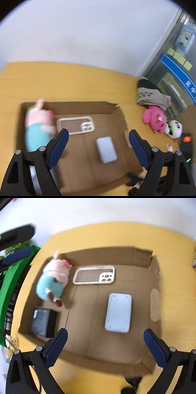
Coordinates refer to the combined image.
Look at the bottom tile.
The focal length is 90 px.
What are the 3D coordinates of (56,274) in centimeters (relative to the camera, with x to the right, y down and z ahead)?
(-14.4, -7.6, 29.2)

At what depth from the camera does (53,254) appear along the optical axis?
51.0 centimetres

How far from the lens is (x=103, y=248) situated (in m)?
0.279

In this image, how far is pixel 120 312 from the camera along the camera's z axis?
0.773 ft

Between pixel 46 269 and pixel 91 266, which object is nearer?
pixel 46 269

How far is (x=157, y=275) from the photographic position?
20.3 cm

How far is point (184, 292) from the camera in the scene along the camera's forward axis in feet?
0.757

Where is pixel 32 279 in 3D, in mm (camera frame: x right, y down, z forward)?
(-414, -112, 475)

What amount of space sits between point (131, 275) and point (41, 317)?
346 millimetres

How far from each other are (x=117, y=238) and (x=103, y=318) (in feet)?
1.350

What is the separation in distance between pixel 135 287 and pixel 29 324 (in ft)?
1.443

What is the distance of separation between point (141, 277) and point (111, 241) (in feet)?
0.861

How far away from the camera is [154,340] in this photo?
0.244 feet

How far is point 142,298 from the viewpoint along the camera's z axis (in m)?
0.262

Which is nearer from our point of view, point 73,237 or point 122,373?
point 122,373

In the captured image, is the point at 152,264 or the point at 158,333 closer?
the point at 158,333

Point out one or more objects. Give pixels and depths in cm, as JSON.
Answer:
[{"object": "cardboard box", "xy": [156, 273], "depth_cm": 21.1}]
